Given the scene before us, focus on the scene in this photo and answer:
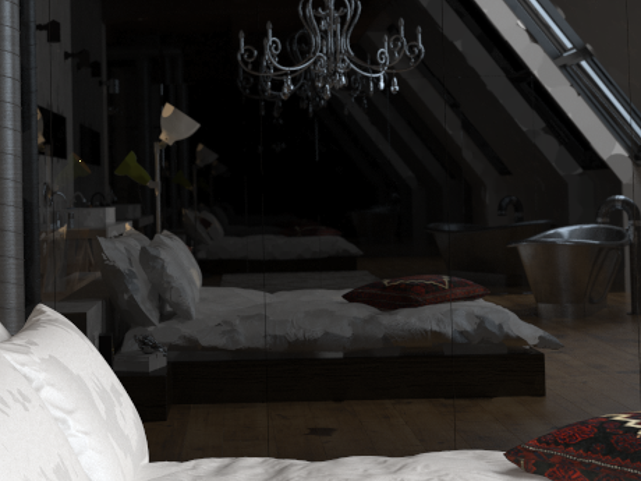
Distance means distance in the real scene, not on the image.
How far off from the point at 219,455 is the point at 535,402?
44.7 inches

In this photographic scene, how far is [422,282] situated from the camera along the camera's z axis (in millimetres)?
4456

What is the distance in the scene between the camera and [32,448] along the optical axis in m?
1.65

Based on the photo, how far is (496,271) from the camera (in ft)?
14.7

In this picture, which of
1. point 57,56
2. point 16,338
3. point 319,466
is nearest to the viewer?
point 16,338

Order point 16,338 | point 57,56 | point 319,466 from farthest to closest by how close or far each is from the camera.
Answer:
1. point 57,56
2. point 319,466
3. point 16,338

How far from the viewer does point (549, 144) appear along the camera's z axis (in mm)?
4468

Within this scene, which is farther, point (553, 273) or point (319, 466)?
point (553, 273)

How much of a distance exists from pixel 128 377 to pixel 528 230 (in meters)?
1.51

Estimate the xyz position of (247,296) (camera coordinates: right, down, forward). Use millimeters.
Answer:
(-261, 197, 4414)

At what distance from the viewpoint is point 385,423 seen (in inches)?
176

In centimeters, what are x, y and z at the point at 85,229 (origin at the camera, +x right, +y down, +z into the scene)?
(-84, -4, 437)

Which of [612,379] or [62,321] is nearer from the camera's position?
[62,321]

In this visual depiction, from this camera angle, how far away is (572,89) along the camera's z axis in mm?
4465

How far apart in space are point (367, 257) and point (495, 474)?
196 centimetres

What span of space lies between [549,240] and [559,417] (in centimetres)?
63

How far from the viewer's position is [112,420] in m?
2.33

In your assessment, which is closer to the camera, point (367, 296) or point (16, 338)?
point (16, 338)

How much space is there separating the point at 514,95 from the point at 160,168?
4.23 feet

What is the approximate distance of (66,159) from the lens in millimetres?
4350

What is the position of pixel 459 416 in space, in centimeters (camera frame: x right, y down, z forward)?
(49, 62, 448)

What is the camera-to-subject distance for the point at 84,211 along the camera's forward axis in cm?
436

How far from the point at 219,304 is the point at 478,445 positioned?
104 centimetres
